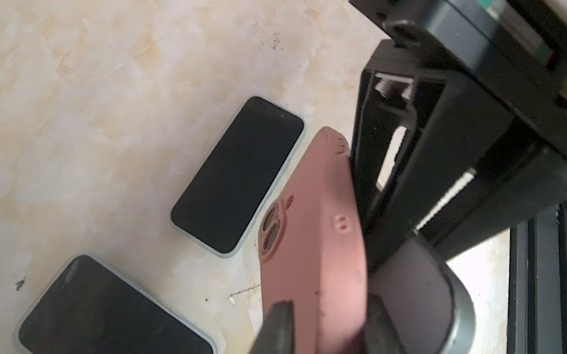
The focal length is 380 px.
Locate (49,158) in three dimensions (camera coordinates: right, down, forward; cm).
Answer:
(-23.0, -2.2, 41.1)

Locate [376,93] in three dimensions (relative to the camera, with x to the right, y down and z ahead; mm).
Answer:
(35, -30, 138)

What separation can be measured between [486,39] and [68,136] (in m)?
0.429

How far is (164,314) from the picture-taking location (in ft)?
1.139

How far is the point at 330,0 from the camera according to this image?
475 millimetres

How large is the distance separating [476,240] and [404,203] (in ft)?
0.093

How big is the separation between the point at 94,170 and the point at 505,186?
38.9 cm

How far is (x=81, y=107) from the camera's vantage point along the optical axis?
1.413ft

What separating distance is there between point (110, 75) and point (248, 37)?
6.35 inches

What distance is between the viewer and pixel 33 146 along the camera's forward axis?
0.417 meters

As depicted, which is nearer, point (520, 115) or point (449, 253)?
point (520, 115)

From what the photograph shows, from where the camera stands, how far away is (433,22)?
8.4 cm

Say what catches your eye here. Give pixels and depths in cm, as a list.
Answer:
- pink phone case (314, 253): 9.8 cm

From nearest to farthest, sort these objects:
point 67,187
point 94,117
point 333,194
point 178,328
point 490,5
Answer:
point 490,5, point 333,194, point 178,328, point 67,187, point 94,117

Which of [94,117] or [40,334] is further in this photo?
[94,117]

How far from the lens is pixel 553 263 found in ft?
1.157

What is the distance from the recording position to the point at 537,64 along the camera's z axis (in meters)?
0.091

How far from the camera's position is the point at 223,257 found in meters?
0.370
